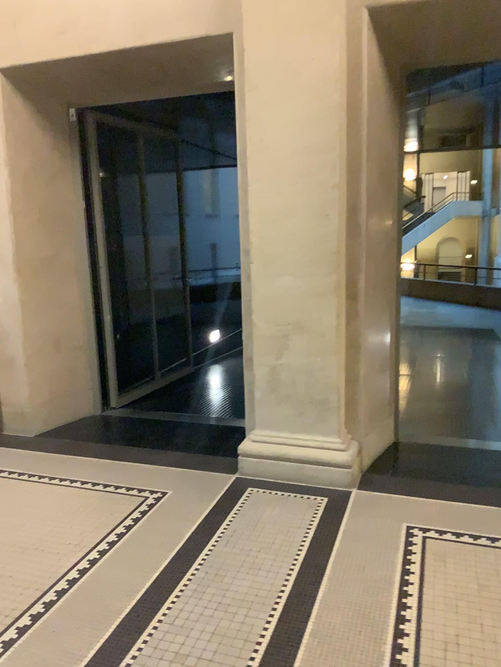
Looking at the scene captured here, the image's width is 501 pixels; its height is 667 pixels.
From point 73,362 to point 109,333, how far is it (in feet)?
1.26

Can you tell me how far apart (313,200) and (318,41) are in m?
0.84

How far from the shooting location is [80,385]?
4.68 meters

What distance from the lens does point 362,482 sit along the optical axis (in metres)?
3.30

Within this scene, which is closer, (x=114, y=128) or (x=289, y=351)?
(x=289, y=351)

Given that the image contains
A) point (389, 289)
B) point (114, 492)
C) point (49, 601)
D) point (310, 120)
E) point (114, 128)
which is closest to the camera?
point (49, 601)

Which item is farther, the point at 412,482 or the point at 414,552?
the point at 412,482

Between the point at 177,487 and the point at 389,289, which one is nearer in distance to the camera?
the point at 177,487

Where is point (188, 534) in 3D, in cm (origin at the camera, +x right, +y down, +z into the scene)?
(-31, 105, 280)

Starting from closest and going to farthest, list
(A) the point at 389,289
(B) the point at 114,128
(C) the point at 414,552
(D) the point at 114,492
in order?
(C) the point at 414,552, (D) the point at 114,492, (A) the point at 389,289, (B) the point at 114,128

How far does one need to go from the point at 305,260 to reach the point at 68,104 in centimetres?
241

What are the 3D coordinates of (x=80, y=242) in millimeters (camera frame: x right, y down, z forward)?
(-1384, -690, 4562)

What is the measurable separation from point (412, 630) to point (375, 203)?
92.0 inches

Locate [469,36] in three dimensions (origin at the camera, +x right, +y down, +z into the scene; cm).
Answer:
(129, -170, 326)

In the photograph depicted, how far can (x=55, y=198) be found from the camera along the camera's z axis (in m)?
4.30

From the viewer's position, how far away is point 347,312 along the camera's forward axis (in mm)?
3273

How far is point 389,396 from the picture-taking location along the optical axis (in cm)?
377

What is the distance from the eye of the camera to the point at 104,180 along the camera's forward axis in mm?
4539

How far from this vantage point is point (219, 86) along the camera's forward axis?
3932 mm

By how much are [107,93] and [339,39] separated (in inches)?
75.5

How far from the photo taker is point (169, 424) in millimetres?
4402

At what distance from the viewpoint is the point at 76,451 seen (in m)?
3.92

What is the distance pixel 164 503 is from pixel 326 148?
7.18ft
